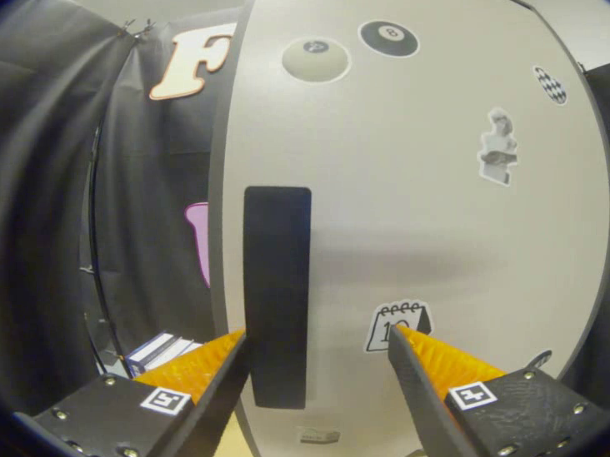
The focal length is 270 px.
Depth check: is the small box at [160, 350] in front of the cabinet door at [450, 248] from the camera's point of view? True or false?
false
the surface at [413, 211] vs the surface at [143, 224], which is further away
the surface at [143, 224]
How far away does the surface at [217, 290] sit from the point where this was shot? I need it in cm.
15.4 centimeters
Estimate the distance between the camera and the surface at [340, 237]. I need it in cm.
15.0 centimeters
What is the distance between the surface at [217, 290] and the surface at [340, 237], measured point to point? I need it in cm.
8.1 centimeters
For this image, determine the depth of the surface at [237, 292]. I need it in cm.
15.2 centimeters
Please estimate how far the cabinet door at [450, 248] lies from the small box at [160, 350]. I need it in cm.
52.1 centimeters
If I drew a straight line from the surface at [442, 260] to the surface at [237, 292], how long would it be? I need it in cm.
12.6 centimeters
